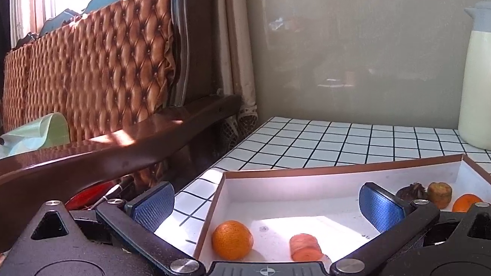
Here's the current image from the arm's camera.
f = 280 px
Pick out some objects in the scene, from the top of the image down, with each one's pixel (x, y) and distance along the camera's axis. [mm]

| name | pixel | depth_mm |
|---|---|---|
| dark brown fruit | [416, 190] | 290 |
| orange fruit | [463, 203] | 246 |
| orange fruit | [231, 240] | 245 |

